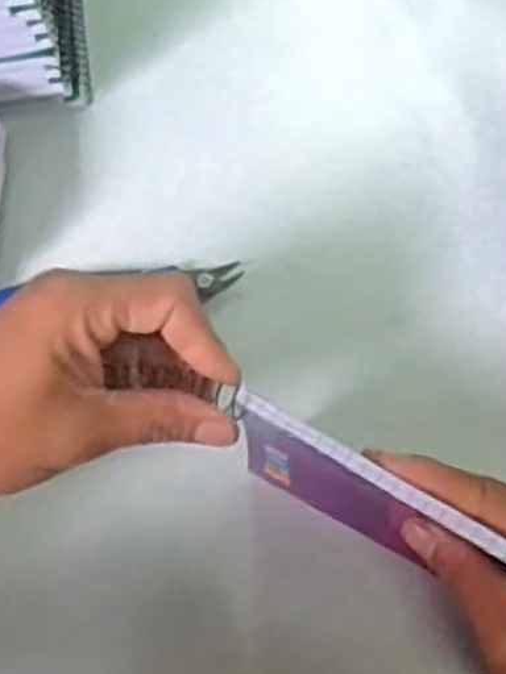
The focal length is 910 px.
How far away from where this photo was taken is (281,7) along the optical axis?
51.5 cm

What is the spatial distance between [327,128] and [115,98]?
11.9 centimetres

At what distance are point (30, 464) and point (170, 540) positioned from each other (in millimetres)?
102

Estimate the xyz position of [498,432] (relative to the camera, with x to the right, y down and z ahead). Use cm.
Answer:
(11.0, 4.2, 40.2)

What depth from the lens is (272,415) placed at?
33.5 centimetres

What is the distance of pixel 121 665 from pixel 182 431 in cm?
11.2

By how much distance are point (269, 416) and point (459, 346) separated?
0.413 ft

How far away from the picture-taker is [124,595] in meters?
0.392

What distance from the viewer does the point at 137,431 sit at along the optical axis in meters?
0.326

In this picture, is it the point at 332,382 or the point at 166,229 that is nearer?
the point at 332,382

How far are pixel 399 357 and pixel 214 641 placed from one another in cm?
14.6

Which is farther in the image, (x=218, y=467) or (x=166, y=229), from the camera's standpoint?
(x=166, y=229)

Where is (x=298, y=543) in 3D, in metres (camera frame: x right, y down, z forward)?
(0.020, 0.086, 0.389)

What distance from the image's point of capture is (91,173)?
0.482m

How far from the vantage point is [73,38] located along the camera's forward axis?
51.3 cm

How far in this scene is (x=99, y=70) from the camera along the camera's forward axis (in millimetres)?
504

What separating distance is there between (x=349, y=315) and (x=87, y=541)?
0.502 feet

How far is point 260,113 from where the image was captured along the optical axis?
0.488 metres

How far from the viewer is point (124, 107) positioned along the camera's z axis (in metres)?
0.497

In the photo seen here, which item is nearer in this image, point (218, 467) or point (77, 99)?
point (218, 467)

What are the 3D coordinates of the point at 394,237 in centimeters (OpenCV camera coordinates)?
(7.1, -5.0, 44.5)
